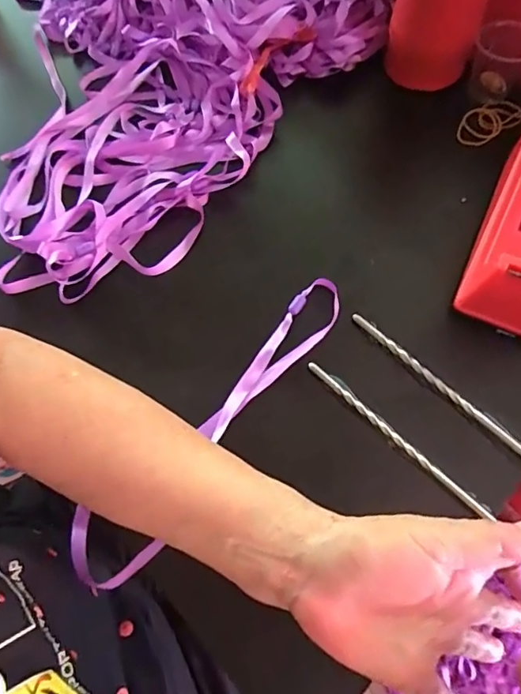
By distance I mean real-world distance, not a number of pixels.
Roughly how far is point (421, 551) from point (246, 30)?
1.437 feet

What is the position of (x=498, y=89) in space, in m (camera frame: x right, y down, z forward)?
(0.213, -0.234, 0.441)

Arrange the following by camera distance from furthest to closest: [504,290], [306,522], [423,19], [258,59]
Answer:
[258,59]
[423,19]
[504,290]
[306,522]

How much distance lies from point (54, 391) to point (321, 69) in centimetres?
37.2

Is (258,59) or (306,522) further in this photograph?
(258,59)

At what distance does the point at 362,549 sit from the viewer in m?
0.261

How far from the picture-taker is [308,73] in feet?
1.486

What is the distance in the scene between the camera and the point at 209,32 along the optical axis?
16.79 inches

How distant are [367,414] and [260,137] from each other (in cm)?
25.6

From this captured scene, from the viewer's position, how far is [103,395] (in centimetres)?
30.5

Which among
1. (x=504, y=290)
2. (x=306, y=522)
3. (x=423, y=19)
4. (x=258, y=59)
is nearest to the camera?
(x=306, y=522)

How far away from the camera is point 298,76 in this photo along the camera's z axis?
1.504ft

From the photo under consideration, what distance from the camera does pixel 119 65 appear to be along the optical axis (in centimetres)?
47.3

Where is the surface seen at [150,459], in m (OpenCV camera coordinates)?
(-0.063, 0.060, 0.287)

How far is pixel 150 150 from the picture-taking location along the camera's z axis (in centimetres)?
43.3

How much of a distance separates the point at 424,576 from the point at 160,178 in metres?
0.343

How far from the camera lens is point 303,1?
0.435 meters

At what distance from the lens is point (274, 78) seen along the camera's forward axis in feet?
1.516

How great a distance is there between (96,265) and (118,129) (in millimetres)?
153

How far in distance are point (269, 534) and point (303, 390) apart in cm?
11.4

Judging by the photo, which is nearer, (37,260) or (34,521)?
(37,260)

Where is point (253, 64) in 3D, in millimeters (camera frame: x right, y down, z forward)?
(-7, -259, 429)

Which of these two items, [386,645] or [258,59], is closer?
[386,645]
